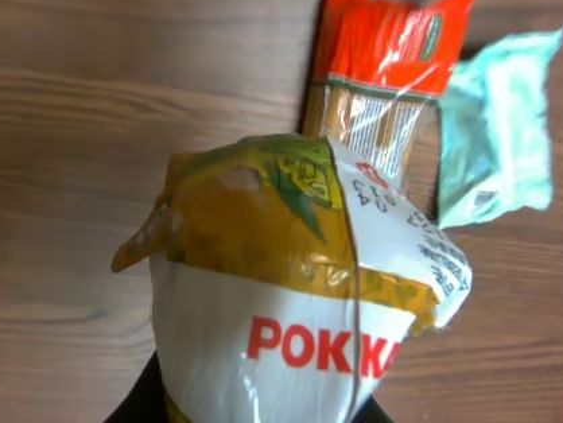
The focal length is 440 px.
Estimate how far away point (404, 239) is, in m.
0.069
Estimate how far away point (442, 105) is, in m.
0.292
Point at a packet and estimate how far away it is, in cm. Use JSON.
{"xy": [388, 51], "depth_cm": 25.3}
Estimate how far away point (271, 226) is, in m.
0.061
